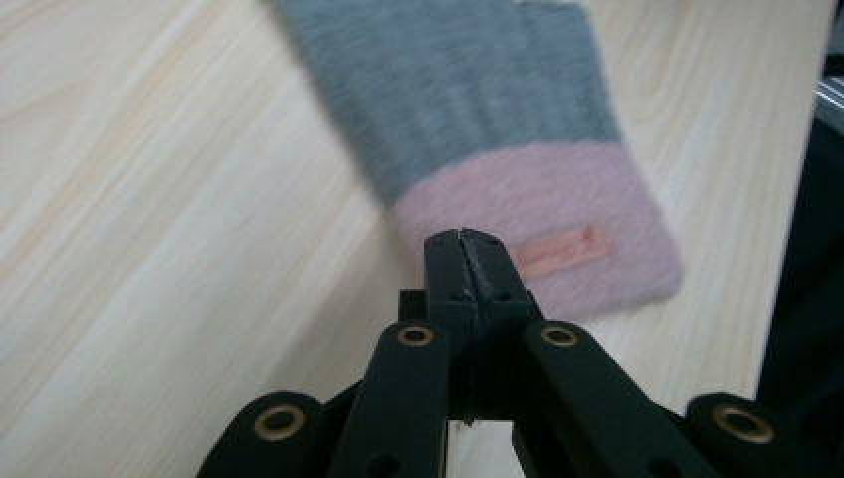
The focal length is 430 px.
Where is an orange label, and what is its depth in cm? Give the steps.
Location: (564, 249)
Edge pixels: (555, 233), (566, 267)
Size in pixels = √((566 - 555)² + (267 - 233)²) = 36 px
Physical size ≈ 1.1 cm
Distance from the camera = focal length × physical size / size in pixels = 430 × 1.1 / 36 = 13.1 cm
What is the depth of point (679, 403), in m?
0.136
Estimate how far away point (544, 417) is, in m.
0.066
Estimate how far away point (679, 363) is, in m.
0.140
